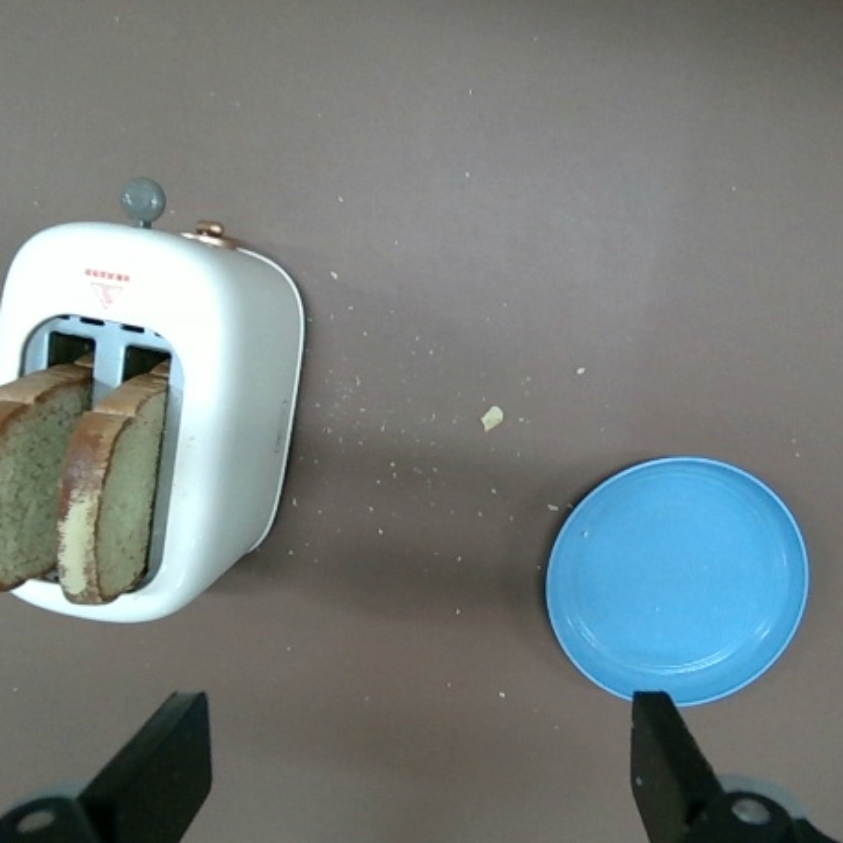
What's the left-right separation from the fingertips to the toaster (inches)? No need to be exact. Tell me briefly. -> It comes to 6 in to the left.
What's the left-right separation from the fingertips to the blue plate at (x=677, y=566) (inches)? No need to be exact. Tell me briefly. -> It comes to 7 in to the right.
What's the left-right separation from the fingertips to the slice at (x=8, y=437) (inches)? No need to be exact. Tell me briefly. -> It comes to 8 in to the left.
How far ahead of the fingertips is the toaster, measured along the gripper's pointing direction (inches)? No need to be exact. Tell me briefly. -> I'd say 9 in.
How much higher or lower than the tool line is the toaster, as seen by the wrist camera (inches)? No need to be exact. Tell me briefly. -> Target offset 5 in up.
Along the approach vector, what's the offset from the TCP to the blue plate (inches)? No need to be exact. Tell me briefly. -> Close to 15 in.
